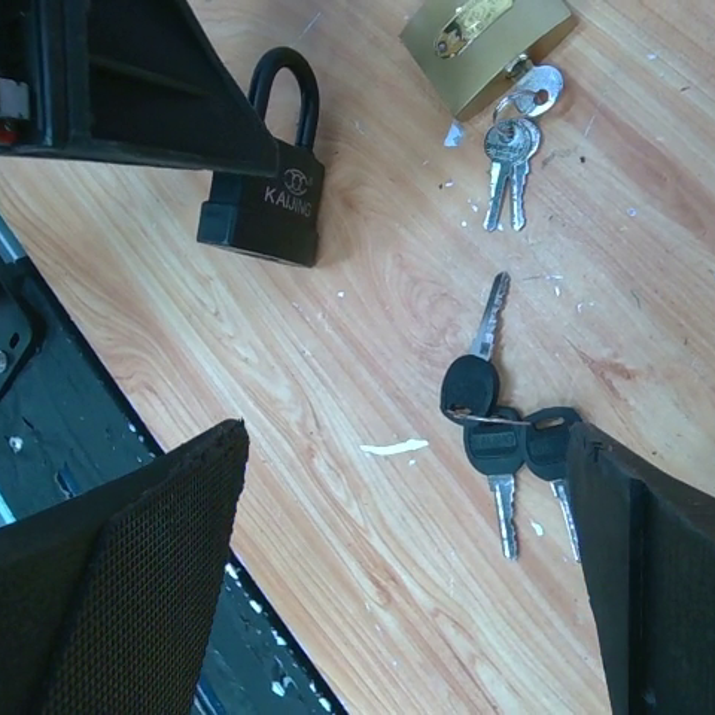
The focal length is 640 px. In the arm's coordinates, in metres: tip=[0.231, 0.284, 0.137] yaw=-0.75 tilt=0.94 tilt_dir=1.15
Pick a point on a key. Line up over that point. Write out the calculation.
Key: pixel (547, 431)
Going straight down, the gripper lands at: (538, 403)
Offset right in the image ≈ 0.005 m
Offset up in the image ≈ -0.010 m
Image right, in the arm's axes = (cos(yaw), sin(yaw)) = (cos(-0.75), sin(-0.75)) = (0.732, -0.682)
Image up, in the arm's axes = (-sin(yaw), cos(yaw)) = (0.682, 0.732)
Move = offset right × image right + offset up × image up = 0.005 × (0.732, -0.682) + (-0.010) × (0.682, 0.732) = (-0.003, -0.011) m
Target = tip + move = (0.231, 0.284) + (-0.003, -0.011) = (0.228, 0.273) m
Distance to move = √((-0.003)² + (-0.011)²) = 0.011 m
Already lined up (within 0.02 m)? 0.011 < 0.02, so yes
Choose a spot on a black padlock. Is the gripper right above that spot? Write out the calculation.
Black padlock: pixel (256, 222)
Going straight down, the gripper lands at: (538, 403)
Offset right in the image ≈ -0.101 m
Offset up in the image ≈ 0.072 m
Image right, in the arm's axes = (cos(yaw), sin(yaw)) = (cos(-0.75), sin(-0.75)) = (0.732, -0.682)
Image up, in the arm's axes = (-sin(yaw), cos(yaw)) = (0.682, 0.732)
Move = offset right × image right + offset up × image up = -0.101 × (0.732, -0.682) + 0.072 × (0.682, 0.732) = (-0.025, 0.122) m
Target = tip + move = (0.231, 0.284) + (-0.025, 0.122) = (0.206, 0.406) m
Distance to move = √((-0.025)² + 0.122²) = 0.125 m
Lined up (within 0.02 m)? 0.125 ≥ 0.02, so no
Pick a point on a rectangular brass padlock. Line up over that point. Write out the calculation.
Rectangular brass padlock: pixel (468, 37)
Going straight down, the gripper lands at: (538, 403)
Offset right in the image ≈ -0.022 m
Offset up in the image ≈ 0.141 m
Image right, in the arm's axes = (cos(yaw), sin(yaw)) = (cos(-0.75), sin(-0.75)) = (0.732, -0.682)
Image up, in the arm's axes = (-sin(yaw), cos(yaw)) = (0.682, 0.732)
Move = offset right × image right + offset up × image up = -0.022 × (0.732, -0.682) + 0.141 × (0.682, 0.732) = (0.080, 0.118) m
Target = tip + move = (0.231, 0.284) + (0.080, 0.118) = (0.311, 0.402) m
Distance to move = √(0.080² + 0.118²) = 0.143 m
Already lined up (within 0.02 m)? 0.143 ≥ 0.02, so no
